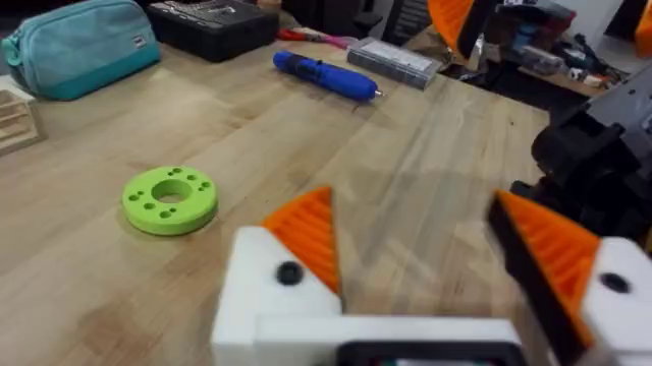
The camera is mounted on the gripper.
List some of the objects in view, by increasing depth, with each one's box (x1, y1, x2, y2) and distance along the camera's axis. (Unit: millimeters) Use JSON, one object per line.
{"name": "green round disc", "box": [121, 167, 218, 236], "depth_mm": 385}
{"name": "teal pencil case", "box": [2, 0, 160, 100], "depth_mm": 488}
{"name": "black case", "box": [147, 0, 279, 62], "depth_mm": 655}
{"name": "blue electric screwdriver", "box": [273, 51, 383, 102], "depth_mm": 656}

